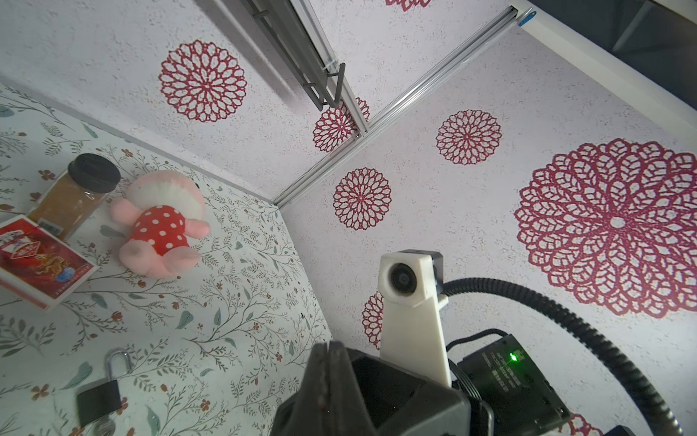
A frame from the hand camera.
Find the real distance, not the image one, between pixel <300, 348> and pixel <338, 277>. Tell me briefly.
Roughly 11.2 in in a straight line.

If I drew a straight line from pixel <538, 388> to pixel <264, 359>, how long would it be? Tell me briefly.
Just about 16.6 in.

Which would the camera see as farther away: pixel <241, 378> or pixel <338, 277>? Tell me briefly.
Pixel <338, 277>.

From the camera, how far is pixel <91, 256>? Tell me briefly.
11.4 in from the camera.

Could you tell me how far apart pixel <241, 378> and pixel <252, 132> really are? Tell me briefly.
Roughly 21.4 in in a straight line.

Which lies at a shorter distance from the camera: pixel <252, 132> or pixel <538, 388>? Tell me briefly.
That's pixel <538, 388>.

